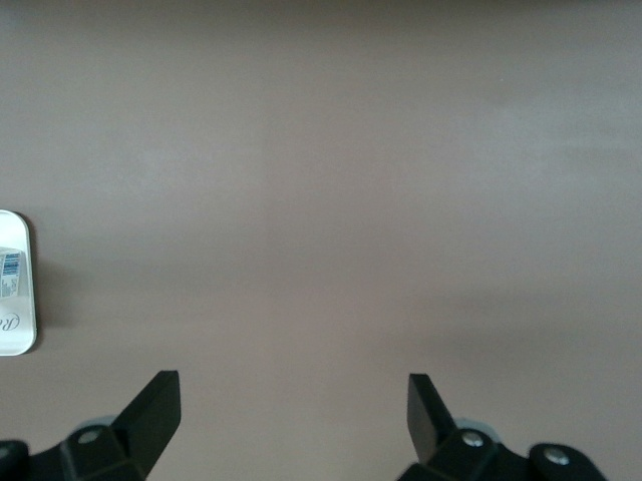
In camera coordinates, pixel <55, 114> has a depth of 22.2 inches.
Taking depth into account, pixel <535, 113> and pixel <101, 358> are 29.7 inches apart.
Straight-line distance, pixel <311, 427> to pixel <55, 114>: 24.0 inches.
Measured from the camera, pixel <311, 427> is 23.9 inches away.
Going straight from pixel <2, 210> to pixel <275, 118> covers 16.6 inches.
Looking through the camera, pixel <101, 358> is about 23.4 inches away.
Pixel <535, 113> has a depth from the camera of 22.5 inches.
